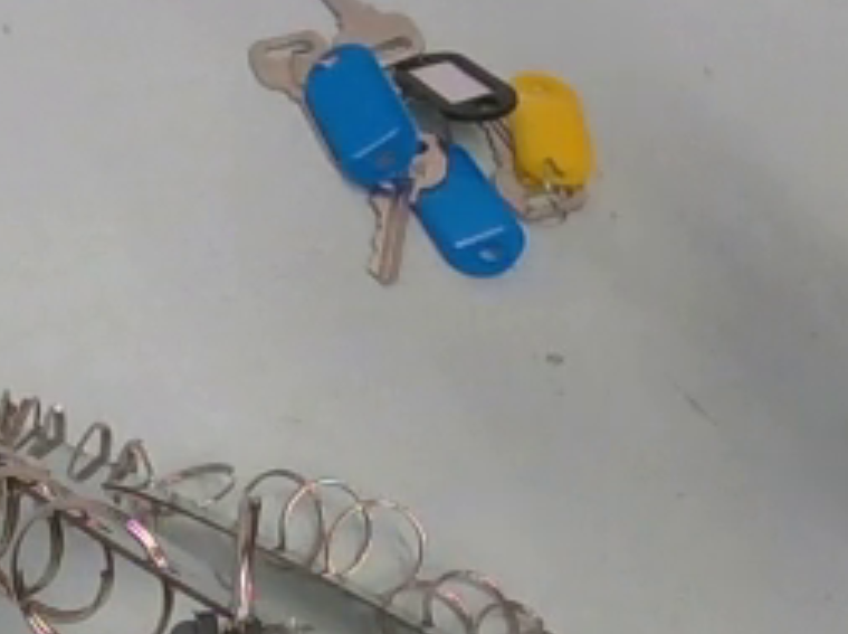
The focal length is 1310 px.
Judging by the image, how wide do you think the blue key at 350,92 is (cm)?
2.3 centimeters

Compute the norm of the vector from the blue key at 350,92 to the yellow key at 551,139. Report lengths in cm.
That's roughly 5.8 centimeters.

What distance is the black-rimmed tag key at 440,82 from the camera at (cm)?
The black-rimmed tag key at 440,82 sits about 37.1 centimeters away.

